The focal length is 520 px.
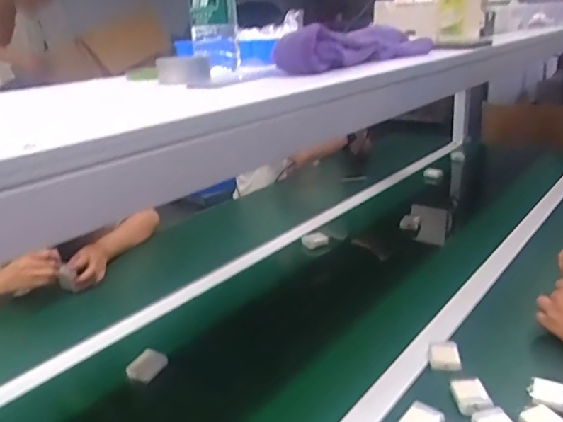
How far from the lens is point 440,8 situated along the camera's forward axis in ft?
3.339

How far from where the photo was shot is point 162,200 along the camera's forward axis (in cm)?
186.9

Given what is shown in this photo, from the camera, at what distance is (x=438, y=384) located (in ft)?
2.298

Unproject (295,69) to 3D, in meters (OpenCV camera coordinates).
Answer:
(0.017, -0.167, 0.614)

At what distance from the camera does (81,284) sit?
103.8 cm

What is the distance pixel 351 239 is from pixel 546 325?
0.955m

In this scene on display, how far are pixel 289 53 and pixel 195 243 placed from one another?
1.299 m

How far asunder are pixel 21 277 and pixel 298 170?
3.322 feet

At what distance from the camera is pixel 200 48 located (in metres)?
0.738

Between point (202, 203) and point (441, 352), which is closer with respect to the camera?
point (441, 352)

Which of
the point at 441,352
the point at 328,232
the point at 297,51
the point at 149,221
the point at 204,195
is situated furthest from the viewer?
the point at 204,195

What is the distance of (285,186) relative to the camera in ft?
5.969

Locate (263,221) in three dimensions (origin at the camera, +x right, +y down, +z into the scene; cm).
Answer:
(-6.4, 4.0, 188.8)

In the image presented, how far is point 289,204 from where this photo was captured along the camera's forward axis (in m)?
1.863

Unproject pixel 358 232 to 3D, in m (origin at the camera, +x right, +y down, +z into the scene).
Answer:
(0.253, 0.071, 1.706)

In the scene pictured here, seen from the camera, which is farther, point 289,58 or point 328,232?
point 328,232

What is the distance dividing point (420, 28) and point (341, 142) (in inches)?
22.01

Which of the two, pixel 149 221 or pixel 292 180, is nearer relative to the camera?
pixel 149 221

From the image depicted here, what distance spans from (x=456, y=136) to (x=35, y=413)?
6.216 ft

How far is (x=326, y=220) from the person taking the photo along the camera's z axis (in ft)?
4.612

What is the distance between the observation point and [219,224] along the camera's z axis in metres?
1.857

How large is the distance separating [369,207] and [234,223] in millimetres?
496

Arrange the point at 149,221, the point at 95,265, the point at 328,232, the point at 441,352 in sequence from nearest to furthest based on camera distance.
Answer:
the point at 441,352 → the point at 95,265 → the point at 149,221 → the point at 328,232
